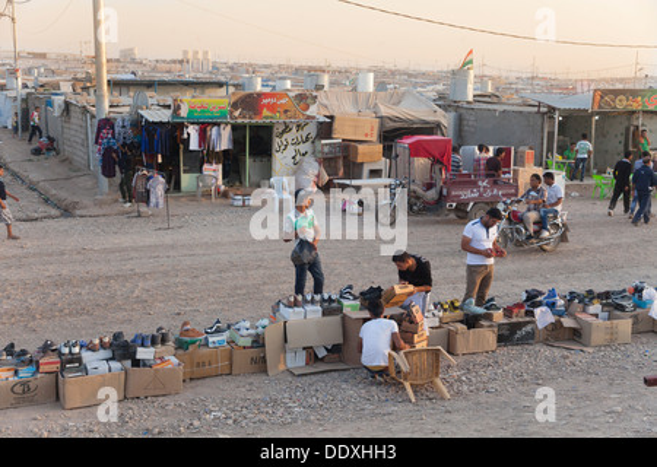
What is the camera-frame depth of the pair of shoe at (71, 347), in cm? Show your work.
Edges: (58, 347), (81, 347)
Actual span across the view ≈ 23.2 cm
Apparent span = 81 − 58 = 23 px
Focal length ≈ 750 px
Distance = focal length × actual span ÷ apparent span = 750 × 23.2 ÷ 23 = 756.5 cm
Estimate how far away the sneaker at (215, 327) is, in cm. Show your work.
Edges: (205, 333), (221, 320)
Actual span across the view ≈ 23.8 cm
Apparent span = √((221 − 205)² + (333 − 320)²) = 21 px
Distance = focal length × actual span ÷ apparent span = 750 × 23.8 ÷ 21 = 850.0 cm
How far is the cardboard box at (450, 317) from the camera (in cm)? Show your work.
Edges: (439, 318), (464, 315)
Actual span across the view ≈ 31.0 cm
Apparent span = √((464 − 439)² + (318 − 315)²) = 25 px
Distance = focal length × actual span ÷ apparent span = 750 × 31.0 ÷ 25 = 930.0 cm
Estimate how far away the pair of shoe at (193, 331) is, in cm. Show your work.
Edges: (178, 333), (204, 334)
Actual span across the view ≈ 29.2 cm
Apparent span = √((204 − 178)² + (334 − 333)²) = 26 px
Distance = focal length × actual span ÷ apparent span = 750 × 29.2 ÷ 26 = 842.3 cm
